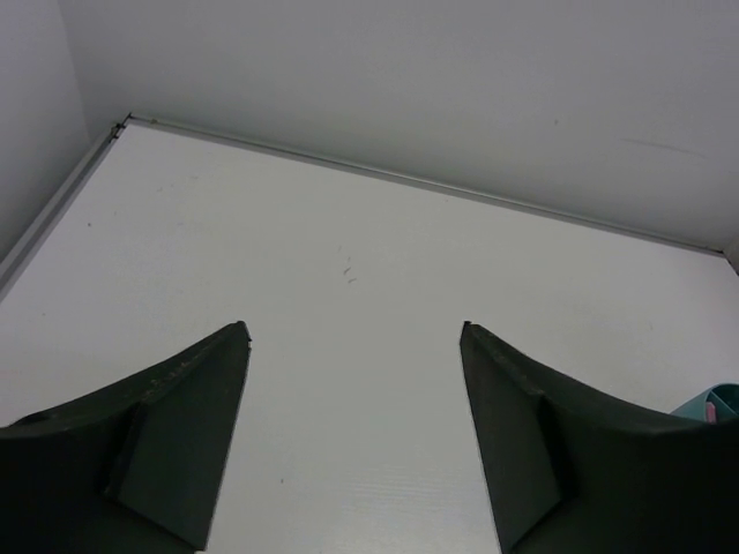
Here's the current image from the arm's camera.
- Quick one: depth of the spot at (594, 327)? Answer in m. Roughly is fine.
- Maybe 0.64 meters.
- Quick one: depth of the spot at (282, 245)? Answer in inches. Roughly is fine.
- Looks like 23 inches.
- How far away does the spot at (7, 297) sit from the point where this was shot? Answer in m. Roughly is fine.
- 0.45 meters or so.
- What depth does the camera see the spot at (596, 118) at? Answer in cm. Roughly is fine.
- 73 centimeters.
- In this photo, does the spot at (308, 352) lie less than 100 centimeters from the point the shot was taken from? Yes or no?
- yes
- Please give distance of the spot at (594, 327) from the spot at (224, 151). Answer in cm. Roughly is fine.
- It comes to 60 centimeters.
